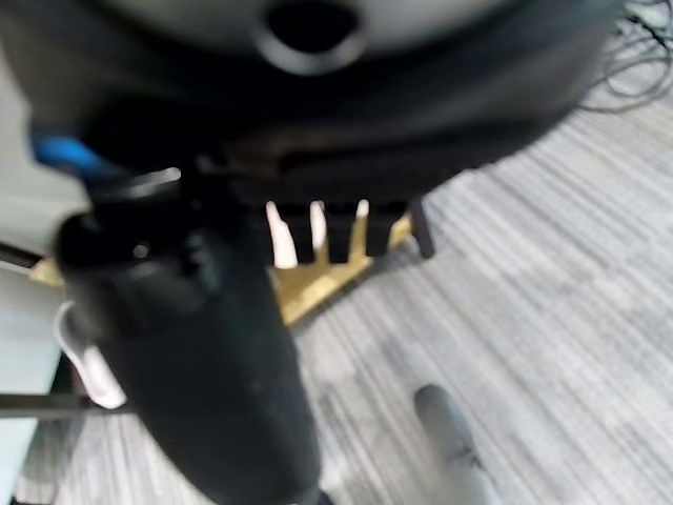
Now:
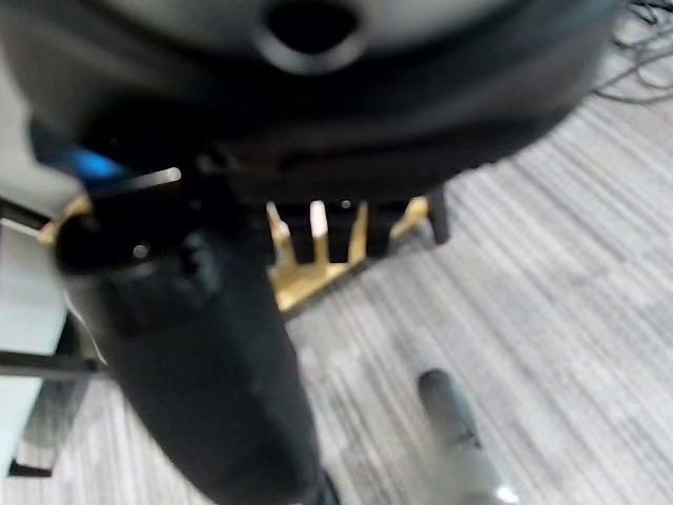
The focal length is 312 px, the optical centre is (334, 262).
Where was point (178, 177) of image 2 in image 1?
on the gripper
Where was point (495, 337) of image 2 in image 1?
[487, 349]
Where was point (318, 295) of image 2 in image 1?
[311, 314]
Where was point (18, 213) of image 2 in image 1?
[9, 253]
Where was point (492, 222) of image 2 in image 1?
[477, 235]
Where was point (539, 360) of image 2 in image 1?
[532, 370]
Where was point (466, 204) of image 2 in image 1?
[450, 219]
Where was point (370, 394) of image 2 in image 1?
[367, 413]
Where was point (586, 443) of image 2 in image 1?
[583, 452]
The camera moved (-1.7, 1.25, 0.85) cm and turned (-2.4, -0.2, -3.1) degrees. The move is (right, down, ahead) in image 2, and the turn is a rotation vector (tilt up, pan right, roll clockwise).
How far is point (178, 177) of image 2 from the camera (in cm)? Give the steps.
Match in image 1: it moves with the camera, so can't triangulate
Depth by eye ≈ 5.3 cm
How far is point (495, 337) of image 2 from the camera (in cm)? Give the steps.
Match in image 1: (487, 349)
Lens distortion: small
With the camera's turn undone = (487, 349) rotated by (2.4, 0.2, 3.1) degrees = (482, 343)
Parallax in x = 482 − 495 = -13 px
Pixels from centre = 482 − 334 = 148 px
Depth = (focal length × move right − pixels from centre × move ahead) / parallax = (312 × (-1.7) − 148 × 0.85) / (-13) = (-530.4 − 125.8) / (-13) = -656.2 / (-13) = 50.5 cm
